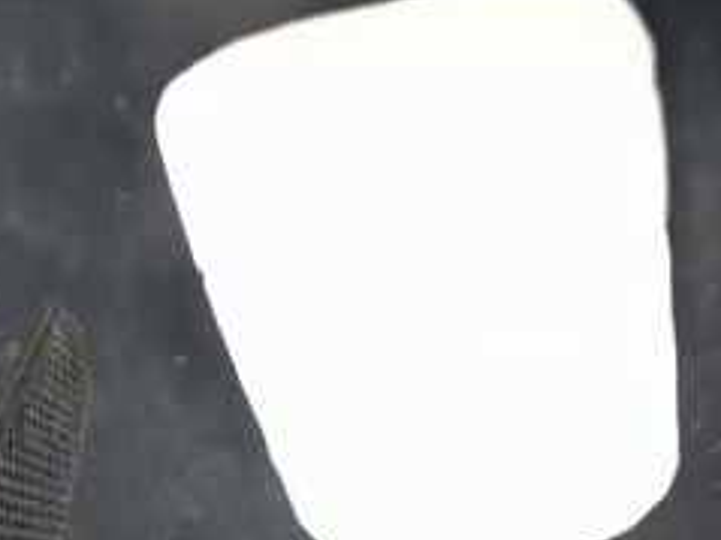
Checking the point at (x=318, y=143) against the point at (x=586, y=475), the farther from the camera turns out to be the point at (x=586, y=475).
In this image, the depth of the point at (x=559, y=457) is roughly 15 cm.
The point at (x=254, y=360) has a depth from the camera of 13 cm.
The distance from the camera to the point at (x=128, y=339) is 15 cm.
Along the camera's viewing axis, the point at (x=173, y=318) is 15 cm out.
